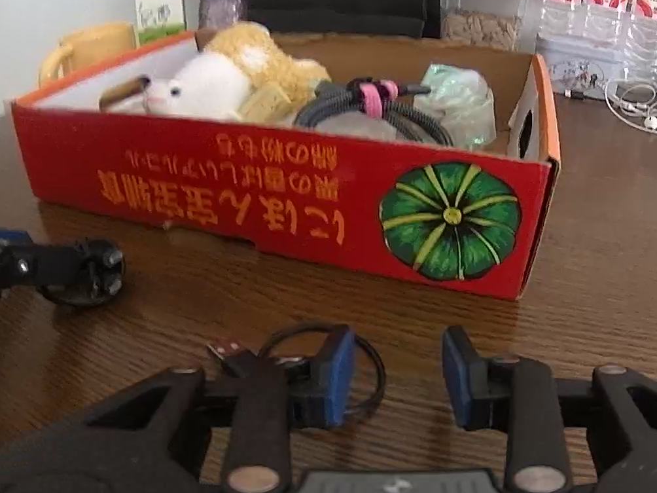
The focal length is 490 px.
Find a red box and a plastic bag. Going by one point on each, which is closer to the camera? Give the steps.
Red box: pixel (414, 211), depth ~ 20.5 cm
Plastic bag: pixel (461, 96), depth ~ 32.3 cm
Compare the depths: 20.5 < 32.3
Answer: red box
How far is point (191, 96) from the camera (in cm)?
26.1
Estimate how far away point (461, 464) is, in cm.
14.8
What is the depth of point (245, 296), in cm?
21.4
